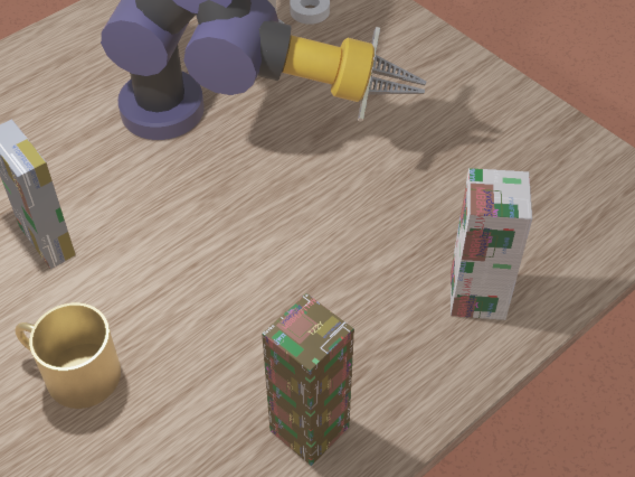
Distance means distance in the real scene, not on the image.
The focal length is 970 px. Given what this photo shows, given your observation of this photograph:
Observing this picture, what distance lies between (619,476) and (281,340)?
1.38 meters

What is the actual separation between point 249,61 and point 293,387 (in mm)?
427

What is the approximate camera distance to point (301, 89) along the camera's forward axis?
149.8 cm

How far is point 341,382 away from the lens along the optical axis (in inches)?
40.95

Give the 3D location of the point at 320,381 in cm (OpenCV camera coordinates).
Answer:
(0.3, 14.3, 98.8)

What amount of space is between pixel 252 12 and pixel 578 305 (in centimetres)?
55.8

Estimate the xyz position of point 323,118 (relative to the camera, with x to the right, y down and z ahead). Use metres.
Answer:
(0.009, -0.180, 1.459)

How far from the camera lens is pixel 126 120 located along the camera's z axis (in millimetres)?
1421

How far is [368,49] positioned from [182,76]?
34.3 cm

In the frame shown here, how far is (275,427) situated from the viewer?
1.12m

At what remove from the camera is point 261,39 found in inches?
48.32

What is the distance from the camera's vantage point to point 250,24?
4.003 ft

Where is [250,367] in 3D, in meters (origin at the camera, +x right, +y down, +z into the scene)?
(-0.081, 0.158, 1.197)

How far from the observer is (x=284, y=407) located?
106.1 cm

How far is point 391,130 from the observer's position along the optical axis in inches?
56.83

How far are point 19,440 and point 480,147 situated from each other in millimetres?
746

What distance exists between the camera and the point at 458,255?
1.18 m

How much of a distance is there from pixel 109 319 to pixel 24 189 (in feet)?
0.65
